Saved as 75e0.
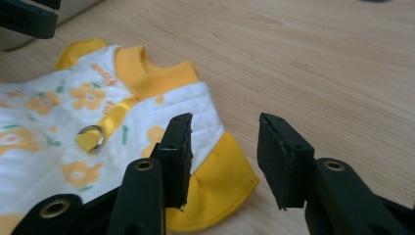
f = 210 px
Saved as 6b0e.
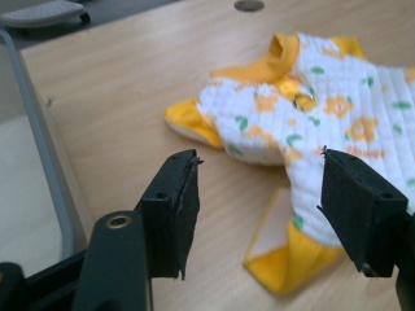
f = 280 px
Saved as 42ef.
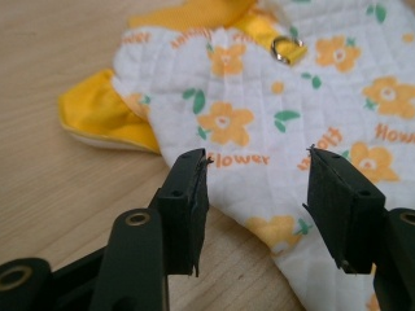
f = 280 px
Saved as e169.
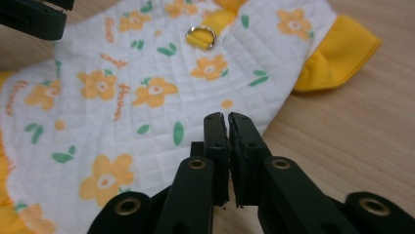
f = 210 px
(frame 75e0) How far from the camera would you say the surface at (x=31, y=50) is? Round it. 0.27 m
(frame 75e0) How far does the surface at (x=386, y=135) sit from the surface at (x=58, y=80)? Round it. 0.28 m
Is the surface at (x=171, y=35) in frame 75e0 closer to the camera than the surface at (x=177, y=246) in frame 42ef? No
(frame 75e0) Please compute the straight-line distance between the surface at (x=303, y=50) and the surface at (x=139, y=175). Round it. 0.20 m
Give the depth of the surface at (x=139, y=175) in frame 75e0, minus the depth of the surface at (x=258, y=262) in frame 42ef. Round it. -0.06 m
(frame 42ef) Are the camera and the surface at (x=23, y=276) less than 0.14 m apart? Yes
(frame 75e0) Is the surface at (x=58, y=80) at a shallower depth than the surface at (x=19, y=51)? Yes
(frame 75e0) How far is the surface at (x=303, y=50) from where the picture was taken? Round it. 0.20 m
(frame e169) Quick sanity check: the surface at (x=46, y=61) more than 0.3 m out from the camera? No
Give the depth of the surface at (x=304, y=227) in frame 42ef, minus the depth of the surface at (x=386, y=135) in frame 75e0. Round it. -0.04 m
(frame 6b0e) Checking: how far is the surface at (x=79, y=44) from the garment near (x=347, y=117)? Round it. 0.35 m
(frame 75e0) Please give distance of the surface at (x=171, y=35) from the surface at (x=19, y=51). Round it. 0.20 m
